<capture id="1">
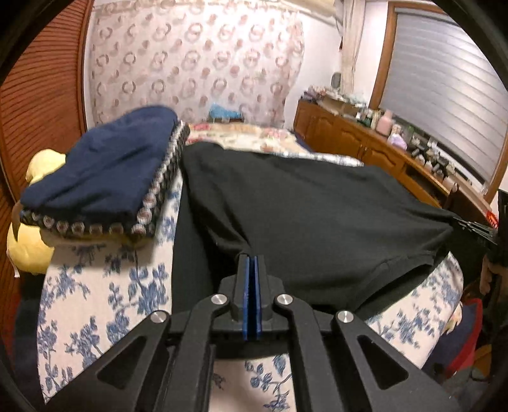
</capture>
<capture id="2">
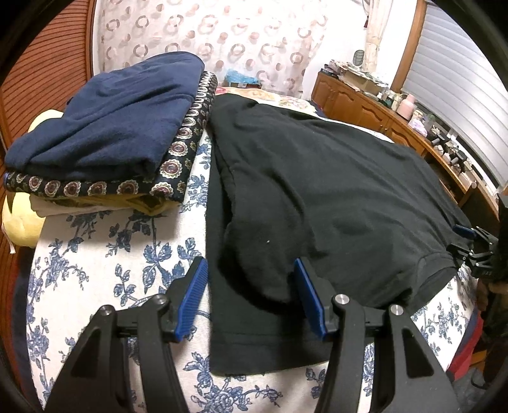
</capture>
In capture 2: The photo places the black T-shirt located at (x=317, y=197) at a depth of 17.2 centimetres.
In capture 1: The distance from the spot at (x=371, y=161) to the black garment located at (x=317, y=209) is 138.6 centimetres.
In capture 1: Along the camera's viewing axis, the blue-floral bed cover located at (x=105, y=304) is 12.5 centimetres out.
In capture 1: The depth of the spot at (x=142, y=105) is 154.8 centimetres.
